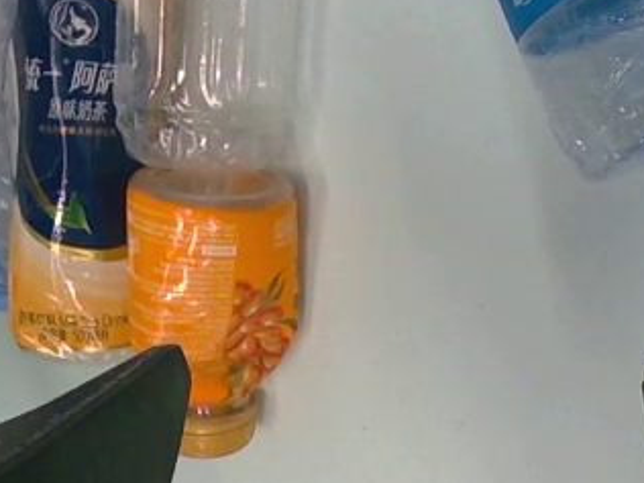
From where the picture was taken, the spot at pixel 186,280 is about 297 millimetres away.
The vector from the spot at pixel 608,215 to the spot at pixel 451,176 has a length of 60 millimetres.
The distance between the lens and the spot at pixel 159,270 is 298 millimetres.
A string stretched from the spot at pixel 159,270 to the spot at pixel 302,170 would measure 71 millimetres.
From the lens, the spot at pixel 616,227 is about 255 millimetres away.
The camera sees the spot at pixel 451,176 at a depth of 289 millimetres.
